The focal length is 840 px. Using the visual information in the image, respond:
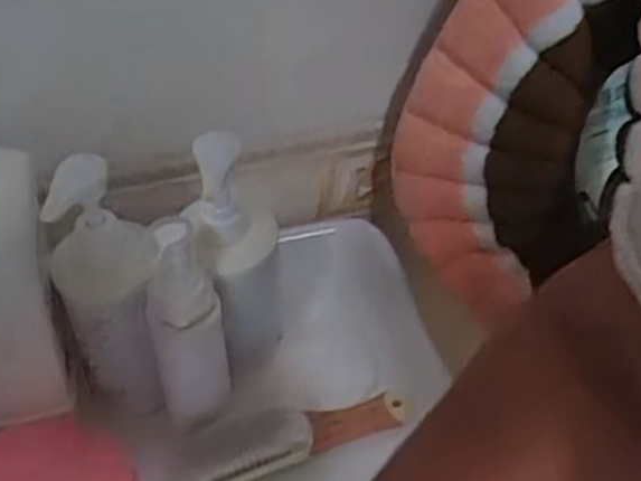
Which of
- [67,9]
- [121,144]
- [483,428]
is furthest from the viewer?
[121,144]

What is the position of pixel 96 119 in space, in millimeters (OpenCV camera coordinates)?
(-159, -86, 598)

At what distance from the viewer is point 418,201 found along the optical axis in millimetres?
640

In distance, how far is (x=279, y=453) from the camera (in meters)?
0.538

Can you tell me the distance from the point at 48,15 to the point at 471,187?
307mm

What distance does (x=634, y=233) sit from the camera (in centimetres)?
28.6

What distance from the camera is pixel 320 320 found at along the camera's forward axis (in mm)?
617

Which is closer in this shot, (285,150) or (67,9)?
(67,9)

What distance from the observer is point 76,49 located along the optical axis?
1.680 ft

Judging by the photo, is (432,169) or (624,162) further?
(432,169)

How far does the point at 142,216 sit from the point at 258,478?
22.1cm

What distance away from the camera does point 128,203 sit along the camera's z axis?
0.628m

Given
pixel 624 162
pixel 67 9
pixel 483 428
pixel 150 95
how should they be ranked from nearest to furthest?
pixel 483 428
pixel 67 9
pixel 624 162
pixel 150 95

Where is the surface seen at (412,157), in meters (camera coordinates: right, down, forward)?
(0.068, -0.062, 0.624)

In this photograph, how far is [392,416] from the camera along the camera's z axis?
574 millimetres

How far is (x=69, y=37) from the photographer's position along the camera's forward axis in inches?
19.66

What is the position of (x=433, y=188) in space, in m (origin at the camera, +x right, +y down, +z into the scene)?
(0.084, -0.039, 0.625)

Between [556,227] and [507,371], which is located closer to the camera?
[507,371]

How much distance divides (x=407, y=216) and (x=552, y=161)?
123 mm

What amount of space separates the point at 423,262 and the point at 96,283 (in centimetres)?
25.2

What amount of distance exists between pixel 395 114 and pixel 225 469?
275mm

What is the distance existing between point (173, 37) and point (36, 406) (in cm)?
24.6

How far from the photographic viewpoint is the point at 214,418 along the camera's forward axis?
0.555 metres
